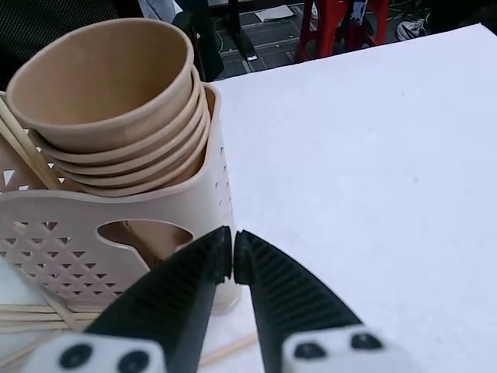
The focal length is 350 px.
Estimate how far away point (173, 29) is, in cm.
15.2
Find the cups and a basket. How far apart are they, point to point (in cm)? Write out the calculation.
Cups: pixel (102, 86), depth ≈ 17.3 cm
Basket: pixel (78, 242), depth ≈ 19.1 cm
Offset across the image ≈ 8.1 cm
Depth offset = 19.1 - 17.3 = 1.8 cm
Total distance = √(offset across the image² + depth offset²) = √(8.1² + 1.8²) = 8.3 cm
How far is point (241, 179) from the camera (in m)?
0.349
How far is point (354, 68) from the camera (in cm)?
43.7
